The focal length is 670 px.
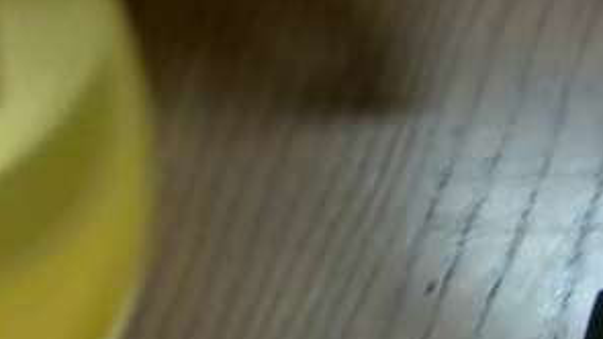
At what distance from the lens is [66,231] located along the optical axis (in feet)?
0.445

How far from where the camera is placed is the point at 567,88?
0.133 m

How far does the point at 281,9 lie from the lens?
124 millimetres

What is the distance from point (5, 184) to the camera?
134mm

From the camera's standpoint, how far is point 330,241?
0.471 feet

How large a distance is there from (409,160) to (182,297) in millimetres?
57

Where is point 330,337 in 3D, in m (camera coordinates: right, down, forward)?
(0.006, 0.037, 0.153)

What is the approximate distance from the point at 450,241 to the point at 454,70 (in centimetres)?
3.7

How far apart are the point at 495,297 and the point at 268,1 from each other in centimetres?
8.1

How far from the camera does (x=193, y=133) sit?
133 mm

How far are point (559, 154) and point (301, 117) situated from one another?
0.053 metres

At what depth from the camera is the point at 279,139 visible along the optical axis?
0.441ft

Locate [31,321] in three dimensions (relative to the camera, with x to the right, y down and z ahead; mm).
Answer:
(-53, 29, 130)

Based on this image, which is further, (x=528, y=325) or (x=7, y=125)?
(x=528, y=325)

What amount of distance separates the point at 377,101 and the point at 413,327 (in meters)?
0.053

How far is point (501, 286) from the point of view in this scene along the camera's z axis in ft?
0.489

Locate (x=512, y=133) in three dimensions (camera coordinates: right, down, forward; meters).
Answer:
(0.042, -0.007, 0.136)

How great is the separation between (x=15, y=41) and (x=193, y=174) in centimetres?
4.4

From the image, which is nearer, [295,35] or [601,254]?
[295,35]

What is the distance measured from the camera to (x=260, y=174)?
0.137 meters
